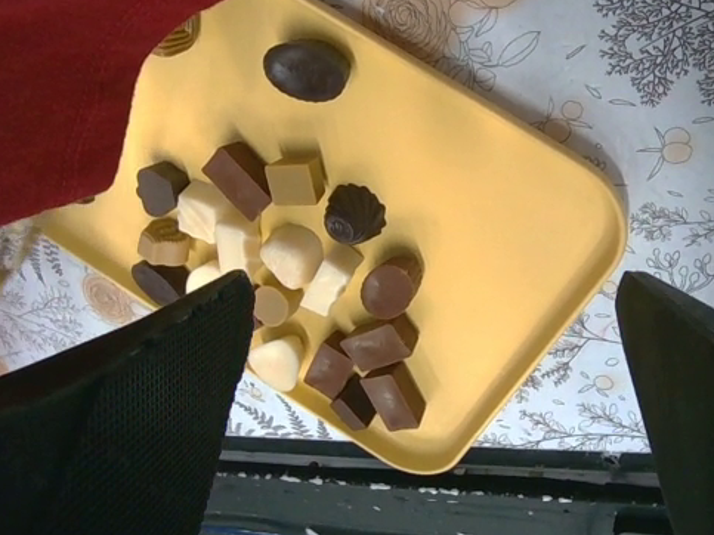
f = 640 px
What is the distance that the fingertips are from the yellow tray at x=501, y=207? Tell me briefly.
The yellow tray at x=501, y=207 lies roughly 5.4 inches from the fingertips.

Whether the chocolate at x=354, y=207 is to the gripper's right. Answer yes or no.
No.

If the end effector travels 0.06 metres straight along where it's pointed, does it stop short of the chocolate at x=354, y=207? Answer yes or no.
Yes.

